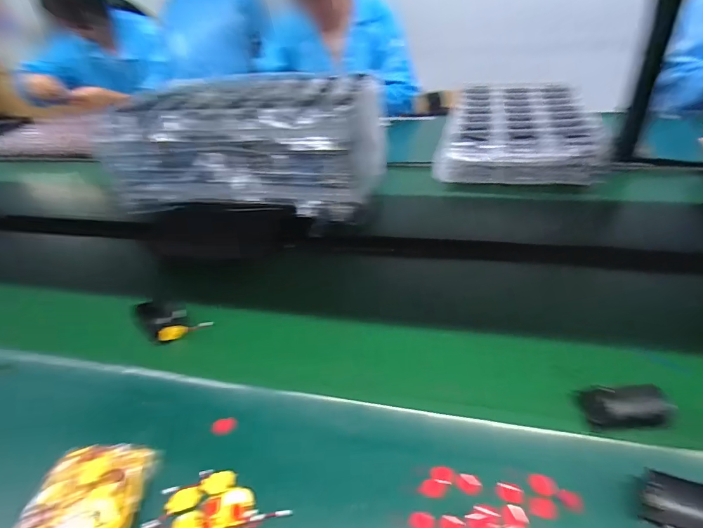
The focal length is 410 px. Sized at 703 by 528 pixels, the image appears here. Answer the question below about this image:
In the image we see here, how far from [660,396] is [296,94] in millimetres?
719

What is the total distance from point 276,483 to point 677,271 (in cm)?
66.7

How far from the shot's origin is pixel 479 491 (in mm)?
381

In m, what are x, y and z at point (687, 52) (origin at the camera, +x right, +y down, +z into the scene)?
(0.950, -0.599, 1.170)

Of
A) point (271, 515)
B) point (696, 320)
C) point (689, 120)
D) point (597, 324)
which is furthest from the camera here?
point (689, 120)

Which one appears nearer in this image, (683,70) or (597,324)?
(597,324)

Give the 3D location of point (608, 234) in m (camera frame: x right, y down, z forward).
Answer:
(0.647, -0.074, 1.040)

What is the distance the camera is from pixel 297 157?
689 mm

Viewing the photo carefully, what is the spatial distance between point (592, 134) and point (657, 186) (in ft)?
0.489

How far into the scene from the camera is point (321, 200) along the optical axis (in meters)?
0.726

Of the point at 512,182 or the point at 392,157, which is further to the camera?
the point at 392,157

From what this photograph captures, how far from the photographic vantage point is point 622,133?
84.7 centimetres

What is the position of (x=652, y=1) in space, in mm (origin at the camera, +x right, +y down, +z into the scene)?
(517, -450, 710)

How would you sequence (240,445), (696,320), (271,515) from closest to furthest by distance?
(271,515) < (240,445) < (696,320)

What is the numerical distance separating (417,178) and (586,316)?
16.94 inches

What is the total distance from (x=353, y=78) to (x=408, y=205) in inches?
11.16

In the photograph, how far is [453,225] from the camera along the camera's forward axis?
868 mm

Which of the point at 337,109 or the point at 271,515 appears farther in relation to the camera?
the point at 337,109

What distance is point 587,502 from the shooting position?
0.367m

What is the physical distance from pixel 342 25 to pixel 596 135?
77.5 cm

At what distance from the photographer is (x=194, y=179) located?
0.769m

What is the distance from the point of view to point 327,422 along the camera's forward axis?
0.432 m

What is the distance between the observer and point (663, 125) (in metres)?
1.088
